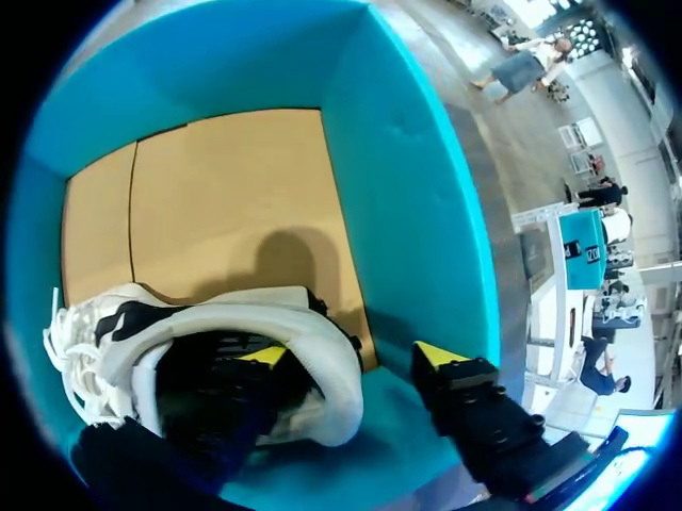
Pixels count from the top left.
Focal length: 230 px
further back: the point at (419, 266) or the white shoe at pixel (314, 335): the point at (419, 266)
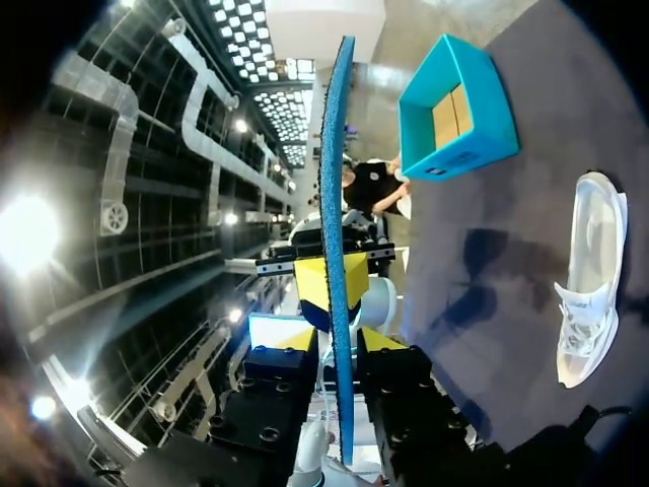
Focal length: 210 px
further back: the point at (299, 195) or the point at (409, 258): the point at (299, 195)
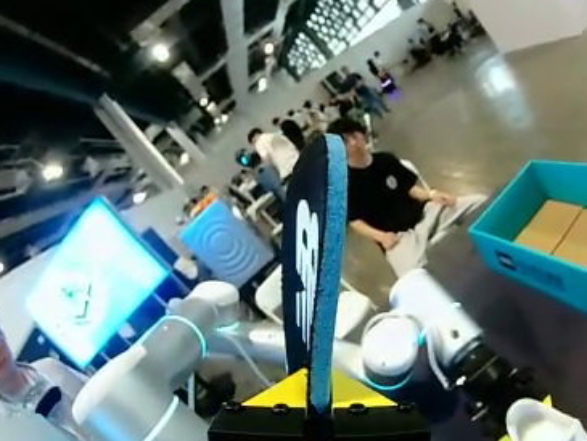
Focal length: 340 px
further back: the point at (365, 338) or the point at (213, 61): the point at (213, 61)
